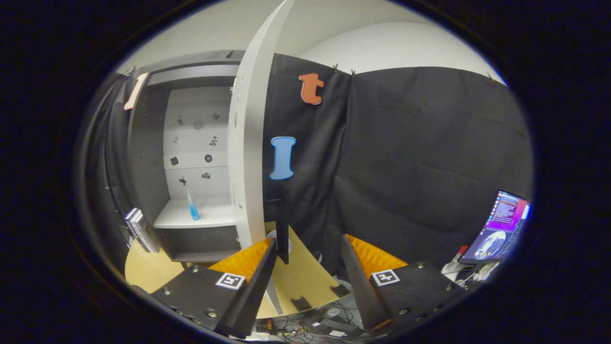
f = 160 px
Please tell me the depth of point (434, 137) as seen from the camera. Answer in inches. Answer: 21.4 in
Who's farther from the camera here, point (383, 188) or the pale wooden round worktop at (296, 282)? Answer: point (383, 188)
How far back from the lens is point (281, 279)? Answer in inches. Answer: 19.9 in
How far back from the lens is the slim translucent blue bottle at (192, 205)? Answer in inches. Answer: 17.4 in
